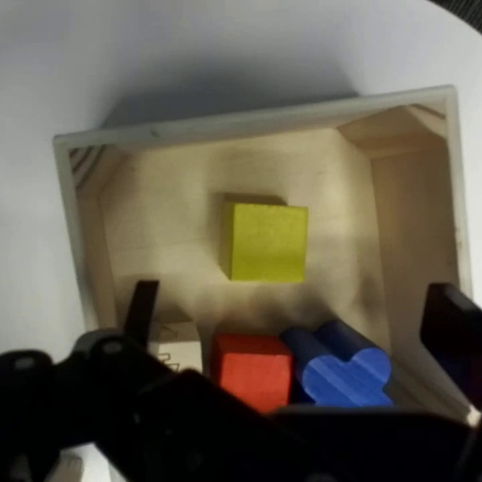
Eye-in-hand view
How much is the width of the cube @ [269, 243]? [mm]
30 millimetres
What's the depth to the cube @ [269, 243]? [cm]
19.2 centimetres
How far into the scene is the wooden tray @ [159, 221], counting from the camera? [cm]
21.7 centimetres
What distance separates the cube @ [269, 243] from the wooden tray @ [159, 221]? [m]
0.052 metres
